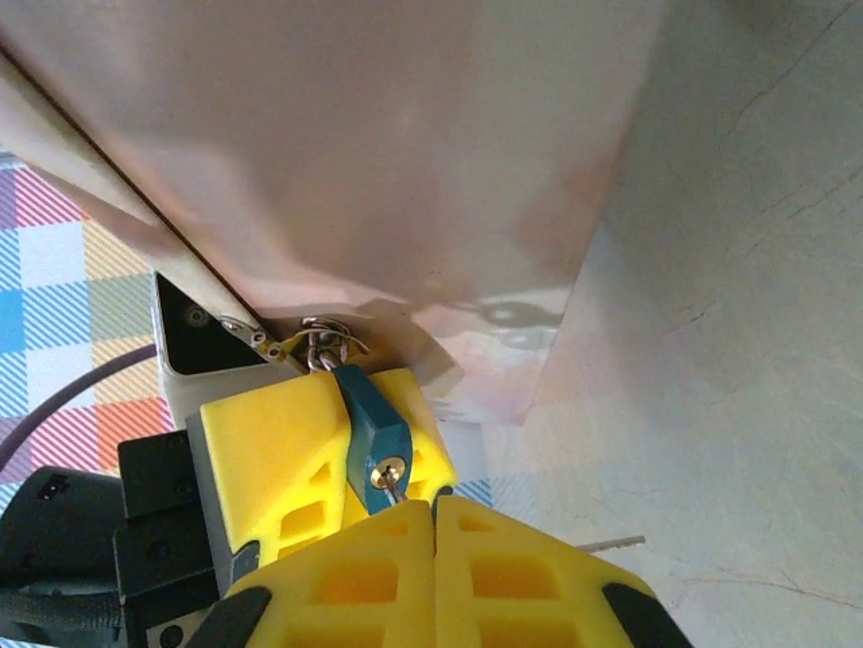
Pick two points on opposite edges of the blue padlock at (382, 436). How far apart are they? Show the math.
Real size ≈ 1.2 cm
Opposite edges: (350, 441), (410, 433)
Size in the image = √((410 - 350)² + (441 - 433)²) = 61 px
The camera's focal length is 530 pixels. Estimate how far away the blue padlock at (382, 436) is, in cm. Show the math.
Depth = focal length · real size / size in the image = 530 · 1.2 / 61 = 10.4 cm
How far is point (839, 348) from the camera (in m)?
0.118
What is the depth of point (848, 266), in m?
0.113
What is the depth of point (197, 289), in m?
0.104
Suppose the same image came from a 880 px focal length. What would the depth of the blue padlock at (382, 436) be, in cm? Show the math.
Depth = focal length · real size / size in the image = 880 · 1.2 / 61 = 17.3 cm
